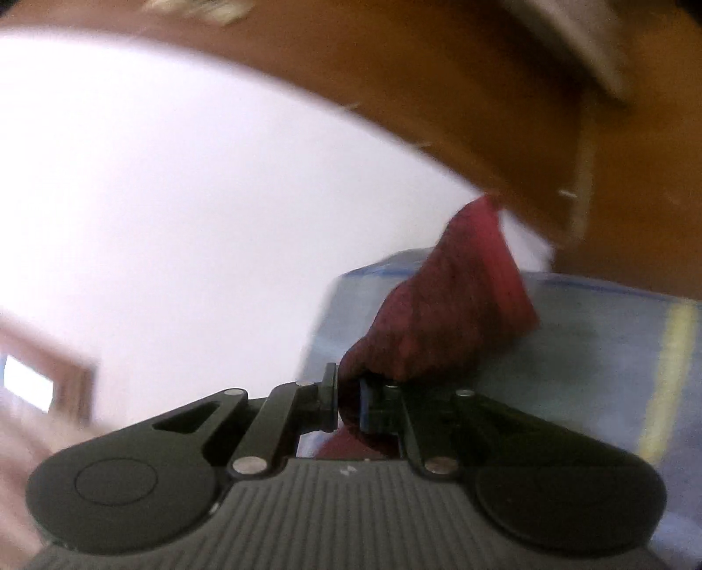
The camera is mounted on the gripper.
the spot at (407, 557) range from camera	3.4 cm
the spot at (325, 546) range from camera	3.7 cm
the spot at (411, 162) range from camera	46.4 cm
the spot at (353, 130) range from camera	43.7 cm
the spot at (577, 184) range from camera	54.7 cm
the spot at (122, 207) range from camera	36.9 cm
